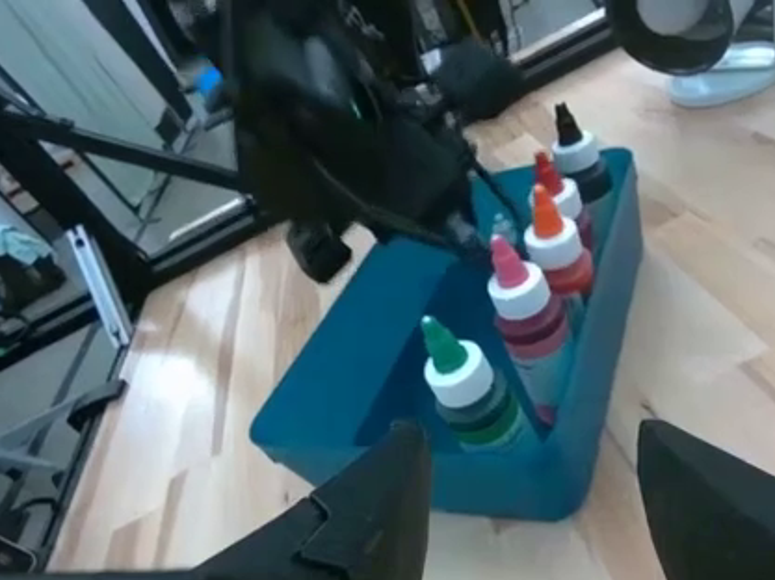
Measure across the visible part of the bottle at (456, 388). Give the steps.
Physical size ≈ 2.7 cm
Opposite edges: (436, 402), (489, 367)
Apparent size = √((489 - 436)² + (402 - 367)²) = 64 px
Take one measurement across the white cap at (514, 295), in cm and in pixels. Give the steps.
Physical size ≈ 2.5 cm
Opposite edges: (493, 304), (545, 283)
Apparent size = √((545 - 493)² + (304 - 283)²) = 56 px
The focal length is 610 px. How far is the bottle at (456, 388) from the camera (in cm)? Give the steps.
Depth = focal length · physical size / apparent size = 610 · 2.7 / 64 = 25.7 cm
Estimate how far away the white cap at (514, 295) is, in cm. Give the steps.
Depth = focal length · physical size / apparent size = 610 · 2.5 / 56 = 27.2 cm
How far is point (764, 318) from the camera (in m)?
0.344
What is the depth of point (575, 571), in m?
0.278
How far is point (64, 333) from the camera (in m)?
0.765
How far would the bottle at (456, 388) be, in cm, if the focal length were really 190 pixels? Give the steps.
Depth = focal length · physical size / apparent size = 190 · 2.7 / 64 = 8.0 cm
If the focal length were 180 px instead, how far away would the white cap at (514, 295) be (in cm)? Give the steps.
Depth = focal length · physical size / apparent size = 180 · 2.5 / 56 = 8.0 cm
